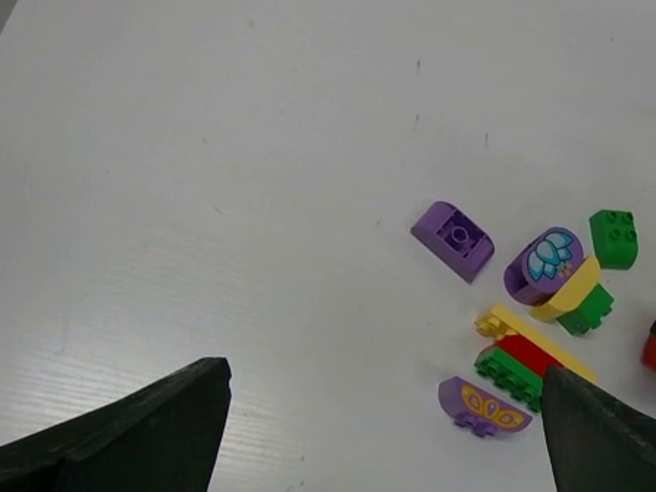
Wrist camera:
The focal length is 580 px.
Operator: If you stood in front of the camera looking at it, would the green base brick located at column 592, row 312 be on your right?
A. no B. yes
Robot: A
Operator: Which vertical rule-of-thirds line is the small green brick located at column 615, row 240 farther from: left or right?
A. right B. left
Robot: B
Operator: After turning this image 90 degrees to the right, is the small green brick located at column 615, row 240 in the bottom or top half?
A. top B. bottom
Robot: B
Operator: Splitting the photo down the middle, which half would be wrong to throw away if the green base brick located at column 592, row 312 is needed, left or right?
A. right B. left
Robot: A
